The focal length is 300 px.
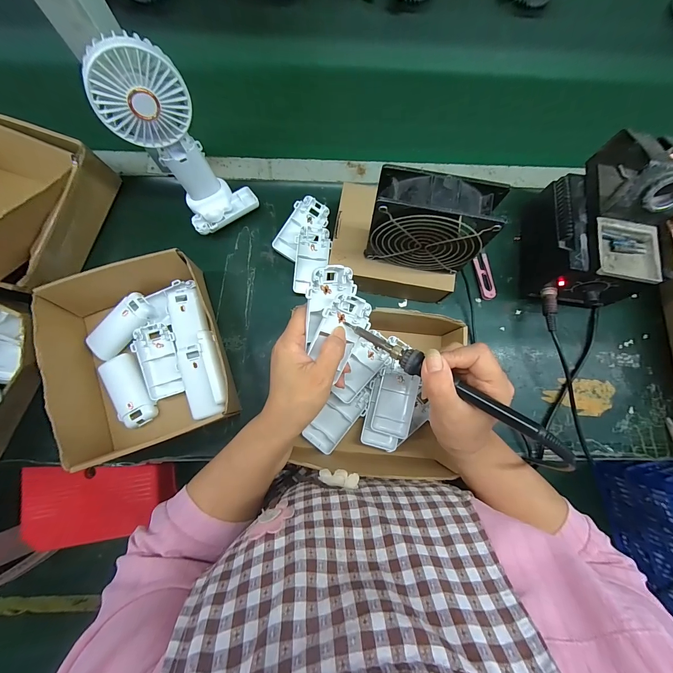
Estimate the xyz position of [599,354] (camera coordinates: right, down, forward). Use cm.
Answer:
(37.4, 2.5, 42.6)

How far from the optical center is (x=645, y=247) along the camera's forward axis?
0.345m

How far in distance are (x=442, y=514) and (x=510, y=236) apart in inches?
15.80

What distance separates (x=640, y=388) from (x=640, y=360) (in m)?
0.040

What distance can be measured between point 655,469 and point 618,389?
2.782ft

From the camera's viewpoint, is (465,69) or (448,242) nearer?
(448,242)

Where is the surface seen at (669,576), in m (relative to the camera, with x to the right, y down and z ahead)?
(1.002, 0.723, 0.902)

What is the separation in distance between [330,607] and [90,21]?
49.3 cm

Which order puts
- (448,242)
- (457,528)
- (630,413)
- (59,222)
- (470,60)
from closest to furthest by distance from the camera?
(457,528) → (448,242) → (59,222) → (630,413) → (470,60)

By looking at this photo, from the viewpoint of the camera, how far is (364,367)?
380mm

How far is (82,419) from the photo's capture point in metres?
0.360

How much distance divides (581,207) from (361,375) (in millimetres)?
341

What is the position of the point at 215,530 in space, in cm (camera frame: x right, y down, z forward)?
(-11.9, 19.1, 29.5)

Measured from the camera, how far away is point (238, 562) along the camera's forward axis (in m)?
0.220

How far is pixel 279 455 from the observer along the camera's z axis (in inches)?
11.52

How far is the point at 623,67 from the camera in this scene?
1.929 ft

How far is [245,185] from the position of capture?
0.443m

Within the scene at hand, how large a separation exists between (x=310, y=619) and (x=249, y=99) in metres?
0.849

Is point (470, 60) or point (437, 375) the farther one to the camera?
point (470, 60)

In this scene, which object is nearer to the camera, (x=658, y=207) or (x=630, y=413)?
(x=658, y=207)

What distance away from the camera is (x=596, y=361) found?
1.390 feet

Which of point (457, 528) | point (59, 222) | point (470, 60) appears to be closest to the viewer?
point (457, 528)

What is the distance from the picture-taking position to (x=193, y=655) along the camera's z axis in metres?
0.167
